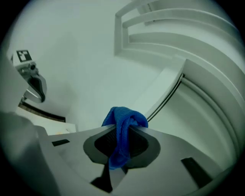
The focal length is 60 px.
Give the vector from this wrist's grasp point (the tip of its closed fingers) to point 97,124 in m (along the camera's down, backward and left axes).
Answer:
(0.166, -0.310, 0.193)

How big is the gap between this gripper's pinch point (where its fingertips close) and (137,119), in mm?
37

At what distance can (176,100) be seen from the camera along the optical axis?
1.234ft

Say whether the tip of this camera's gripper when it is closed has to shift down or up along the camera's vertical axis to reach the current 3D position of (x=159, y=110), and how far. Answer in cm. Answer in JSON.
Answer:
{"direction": "down", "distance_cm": 6.1}

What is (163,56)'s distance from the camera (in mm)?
363

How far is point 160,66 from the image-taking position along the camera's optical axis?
1.120 feet

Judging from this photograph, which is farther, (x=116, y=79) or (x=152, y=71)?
(x=116, y=79)

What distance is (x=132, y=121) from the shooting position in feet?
0.337

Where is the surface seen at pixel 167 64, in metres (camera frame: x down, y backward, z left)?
(-0.228, -0.316, -0.321)

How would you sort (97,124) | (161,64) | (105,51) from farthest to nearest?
(105,51)
(97,124)
(161,64)

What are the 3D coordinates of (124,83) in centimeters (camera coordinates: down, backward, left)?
(-10.6, -44.4, -2.0)

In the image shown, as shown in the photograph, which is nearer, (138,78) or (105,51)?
(138,78)

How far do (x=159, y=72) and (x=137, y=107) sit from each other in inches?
10.73

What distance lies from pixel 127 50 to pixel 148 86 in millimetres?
680

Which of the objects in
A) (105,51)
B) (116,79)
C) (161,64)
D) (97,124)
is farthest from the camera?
(105,51)

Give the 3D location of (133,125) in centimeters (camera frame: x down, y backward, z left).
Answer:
(5.2, -9.6, -1.9)

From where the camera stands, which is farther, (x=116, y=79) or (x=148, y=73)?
(x=116, y=79)

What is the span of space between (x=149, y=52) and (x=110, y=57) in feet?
1.788

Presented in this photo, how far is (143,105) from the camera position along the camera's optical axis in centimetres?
30.2

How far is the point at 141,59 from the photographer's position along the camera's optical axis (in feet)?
1.534

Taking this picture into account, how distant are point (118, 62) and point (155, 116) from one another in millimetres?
686

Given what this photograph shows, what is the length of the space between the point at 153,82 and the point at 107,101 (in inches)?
14.55

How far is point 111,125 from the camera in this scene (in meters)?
0.094

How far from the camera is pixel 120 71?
0.543 metres

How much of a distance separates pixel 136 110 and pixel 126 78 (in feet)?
0.922

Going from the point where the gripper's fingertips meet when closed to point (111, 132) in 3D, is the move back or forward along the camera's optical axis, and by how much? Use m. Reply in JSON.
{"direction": "back", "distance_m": 0.028}

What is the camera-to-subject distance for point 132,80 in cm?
41.6
